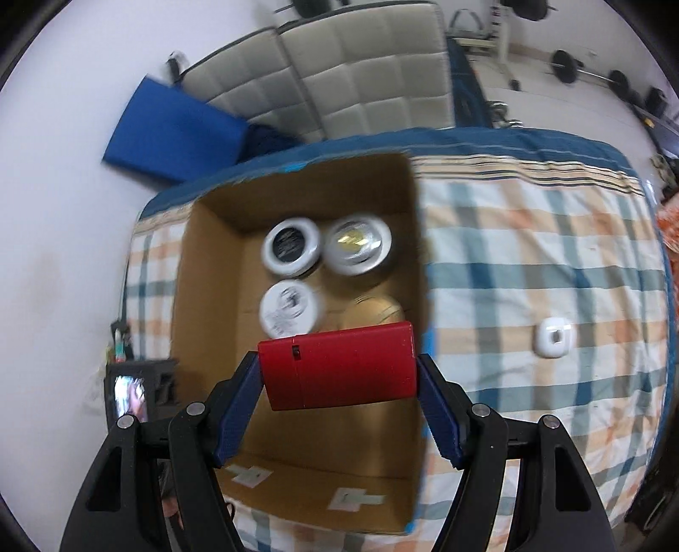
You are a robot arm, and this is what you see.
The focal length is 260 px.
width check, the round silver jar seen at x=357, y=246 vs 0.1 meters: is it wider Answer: No.
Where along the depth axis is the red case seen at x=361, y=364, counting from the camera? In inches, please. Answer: 4.1 inches.
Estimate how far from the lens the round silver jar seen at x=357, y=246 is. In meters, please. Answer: 0.254 meters.
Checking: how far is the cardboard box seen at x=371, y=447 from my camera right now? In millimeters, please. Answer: 263 millimeters.
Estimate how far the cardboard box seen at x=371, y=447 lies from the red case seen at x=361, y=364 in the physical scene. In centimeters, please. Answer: 22.2 centimeters.
